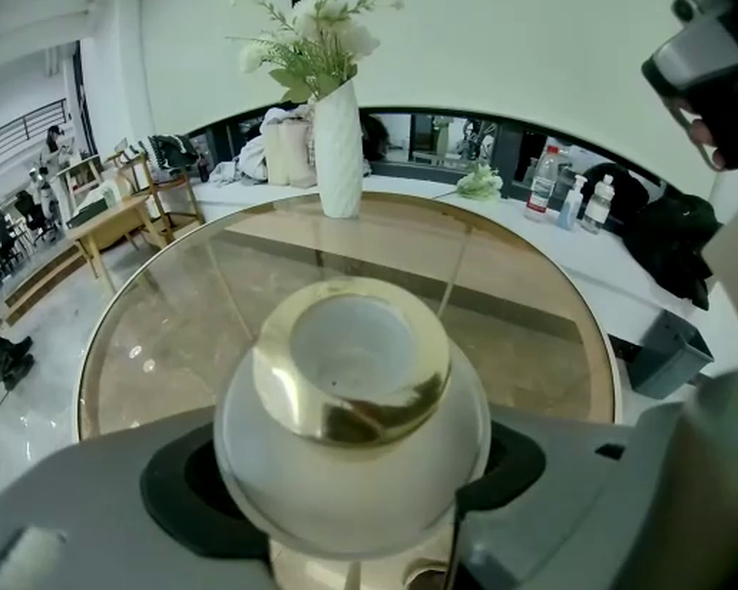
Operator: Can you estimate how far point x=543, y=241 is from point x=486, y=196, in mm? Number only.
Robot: 262
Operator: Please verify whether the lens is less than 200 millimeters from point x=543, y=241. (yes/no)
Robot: no
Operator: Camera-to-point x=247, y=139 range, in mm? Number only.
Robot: 1235
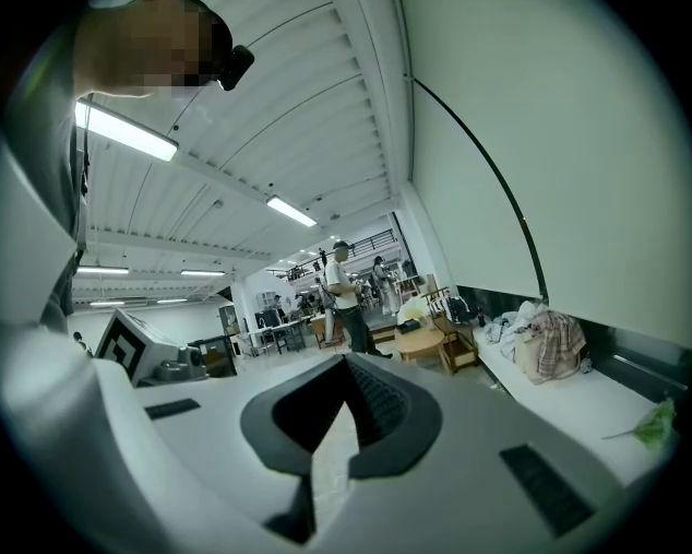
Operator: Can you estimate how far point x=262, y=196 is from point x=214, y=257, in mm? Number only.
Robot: 2505
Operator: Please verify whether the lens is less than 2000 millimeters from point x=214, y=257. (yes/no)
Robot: no
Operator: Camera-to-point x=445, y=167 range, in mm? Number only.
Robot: 1211
